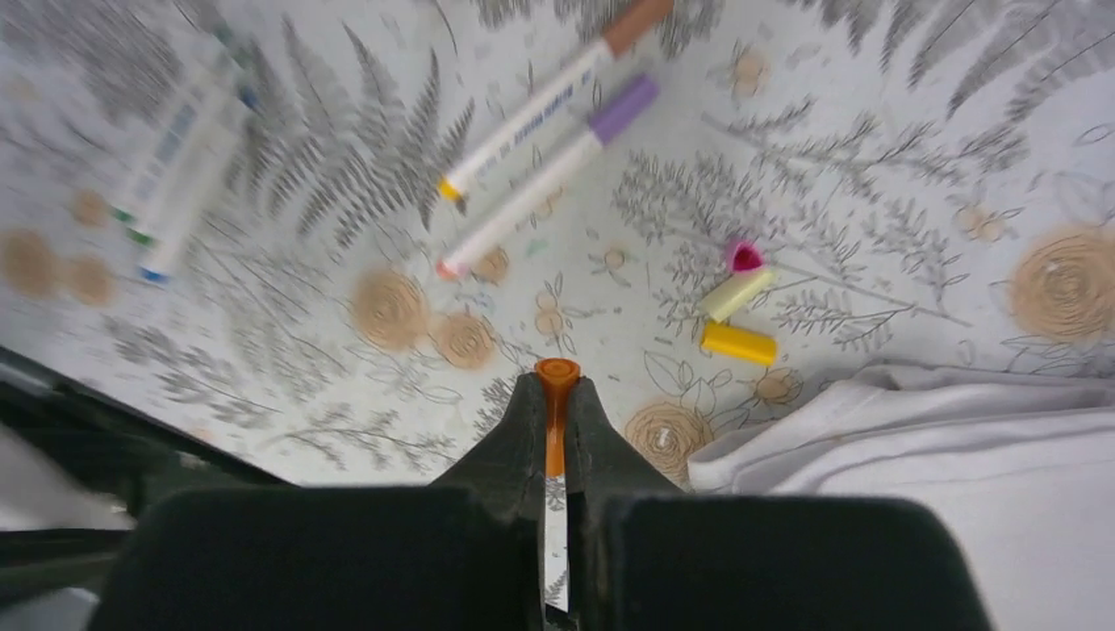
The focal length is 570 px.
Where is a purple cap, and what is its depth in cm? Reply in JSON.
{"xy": [629, 104], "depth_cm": 22.9}
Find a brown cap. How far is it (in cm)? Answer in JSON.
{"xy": [629, 32], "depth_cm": 22.5}
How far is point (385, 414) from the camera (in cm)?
28.8
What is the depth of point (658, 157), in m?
0.240
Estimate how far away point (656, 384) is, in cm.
25.9
